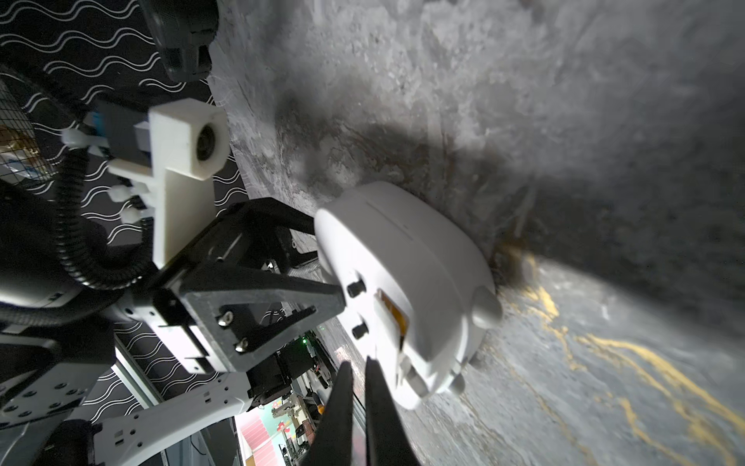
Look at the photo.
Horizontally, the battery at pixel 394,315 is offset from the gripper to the right.
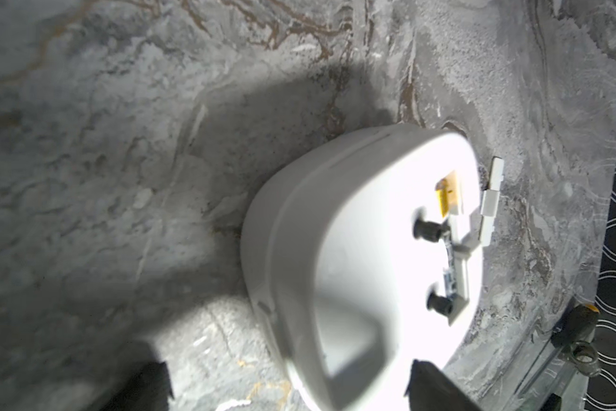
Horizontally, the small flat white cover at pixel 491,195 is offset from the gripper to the right.
